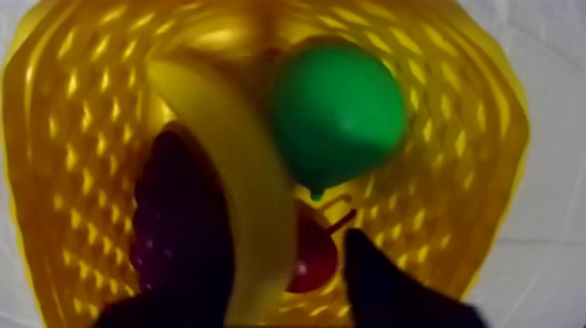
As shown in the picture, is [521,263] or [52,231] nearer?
[52,231]

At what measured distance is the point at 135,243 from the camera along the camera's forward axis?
0.510 feet

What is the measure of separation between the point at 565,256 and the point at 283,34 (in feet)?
1.26

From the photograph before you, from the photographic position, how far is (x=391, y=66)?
0.490 feet

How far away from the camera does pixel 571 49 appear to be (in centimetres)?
20.7

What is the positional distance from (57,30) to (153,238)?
10.6 cm

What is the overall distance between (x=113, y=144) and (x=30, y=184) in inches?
2.09

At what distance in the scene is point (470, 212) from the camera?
139mm

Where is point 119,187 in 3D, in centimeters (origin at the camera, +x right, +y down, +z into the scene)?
(-8.7, 1.1, 14.5)

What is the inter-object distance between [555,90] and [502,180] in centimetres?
17.2

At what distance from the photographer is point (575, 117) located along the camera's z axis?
231 millimetres

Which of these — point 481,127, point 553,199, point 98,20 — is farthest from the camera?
point 553,199

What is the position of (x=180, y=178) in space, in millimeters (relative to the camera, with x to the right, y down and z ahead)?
(-60, 7, 159)

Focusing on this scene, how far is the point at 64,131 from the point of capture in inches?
4.02

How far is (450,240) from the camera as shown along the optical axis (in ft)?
0.49

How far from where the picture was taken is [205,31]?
0.15 meters

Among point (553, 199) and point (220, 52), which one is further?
point (553, 199)

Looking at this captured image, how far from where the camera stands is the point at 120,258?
15.0cm

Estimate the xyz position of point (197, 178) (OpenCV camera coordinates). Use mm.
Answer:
(-52, 7, 162)

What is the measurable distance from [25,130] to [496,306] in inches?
15.71

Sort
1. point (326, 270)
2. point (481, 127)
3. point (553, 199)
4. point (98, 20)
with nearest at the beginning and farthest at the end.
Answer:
point (98, 20)
point (481, 127)
point (326, 270)
point (553, 199)

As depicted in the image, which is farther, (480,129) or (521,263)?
(521,263)

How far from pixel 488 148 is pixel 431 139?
33 millimetres
